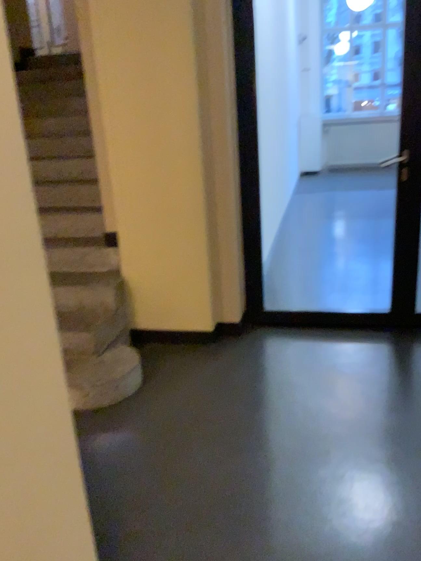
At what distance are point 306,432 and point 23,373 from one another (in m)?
1.67

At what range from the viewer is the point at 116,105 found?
2918mm

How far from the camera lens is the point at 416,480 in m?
2.02

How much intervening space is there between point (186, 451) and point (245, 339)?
116 cm

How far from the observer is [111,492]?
2.05 meters

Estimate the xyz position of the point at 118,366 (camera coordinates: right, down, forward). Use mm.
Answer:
(-484, 453, 2773)

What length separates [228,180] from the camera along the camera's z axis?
10.1ft

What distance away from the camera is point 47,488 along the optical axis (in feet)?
3.69

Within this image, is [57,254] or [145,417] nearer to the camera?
[145,417]

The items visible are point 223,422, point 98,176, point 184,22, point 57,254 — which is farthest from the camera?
point 57,254

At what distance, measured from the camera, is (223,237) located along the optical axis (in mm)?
3193

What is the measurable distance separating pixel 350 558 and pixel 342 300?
6.85ft

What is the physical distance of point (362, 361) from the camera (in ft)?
9.74

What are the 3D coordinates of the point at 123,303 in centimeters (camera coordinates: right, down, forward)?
(-52, 13, 315)

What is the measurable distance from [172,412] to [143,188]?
1264 millimetres

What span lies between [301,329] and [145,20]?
204 cm

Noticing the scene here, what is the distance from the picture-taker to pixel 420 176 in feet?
9.92

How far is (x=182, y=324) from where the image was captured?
3287mm

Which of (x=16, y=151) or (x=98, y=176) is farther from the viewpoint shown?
(x=98, y=176)

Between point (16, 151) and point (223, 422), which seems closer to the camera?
point (16, 151)

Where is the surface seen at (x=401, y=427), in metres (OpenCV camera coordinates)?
(0.86, 0.66, 2.36)

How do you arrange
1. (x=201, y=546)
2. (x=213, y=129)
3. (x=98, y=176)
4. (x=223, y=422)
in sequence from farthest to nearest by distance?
(x=98, y=176), (x=213, y=129), (x=223, y=422), (x=201, y=546)

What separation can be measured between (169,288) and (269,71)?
4.64 feet
